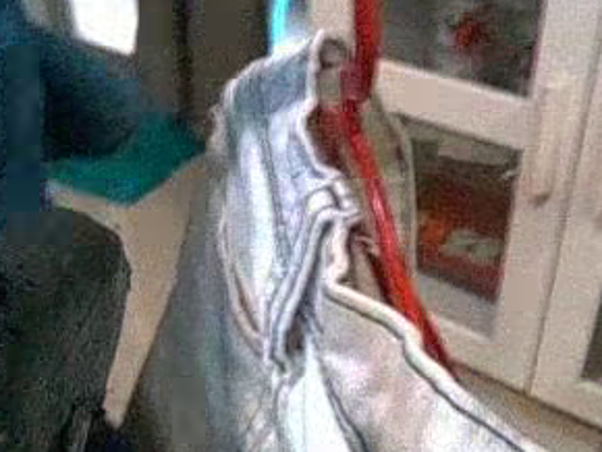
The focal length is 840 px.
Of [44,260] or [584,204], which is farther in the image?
[584,204]

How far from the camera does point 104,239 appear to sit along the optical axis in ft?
0.323

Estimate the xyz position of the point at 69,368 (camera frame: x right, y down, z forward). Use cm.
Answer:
(-2.3, 1.4, 8.5)

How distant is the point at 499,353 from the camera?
1.119 meters

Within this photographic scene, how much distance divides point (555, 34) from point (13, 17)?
0.649 metres

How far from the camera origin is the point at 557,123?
2.823ft

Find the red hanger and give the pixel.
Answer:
[360, 65]

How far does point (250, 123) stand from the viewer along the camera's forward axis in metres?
0.234

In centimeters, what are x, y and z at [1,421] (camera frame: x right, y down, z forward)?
(-2.5, 1.6, 7.1)

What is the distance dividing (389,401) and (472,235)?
976 millimetres

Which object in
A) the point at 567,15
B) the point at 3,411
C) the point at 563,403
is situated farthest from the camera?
the point at 563,403

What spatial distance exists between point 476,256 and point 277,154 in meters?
0.940

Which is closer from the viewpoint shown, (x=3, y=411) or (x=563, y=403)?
(x=3, y=411)

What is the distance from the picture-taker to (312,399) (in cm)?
17.9

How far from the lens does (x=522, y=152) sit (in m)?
0.924

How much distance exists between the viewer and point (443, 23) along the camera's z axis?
1.016m

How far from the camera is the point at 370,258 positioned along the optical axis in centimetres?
18.0
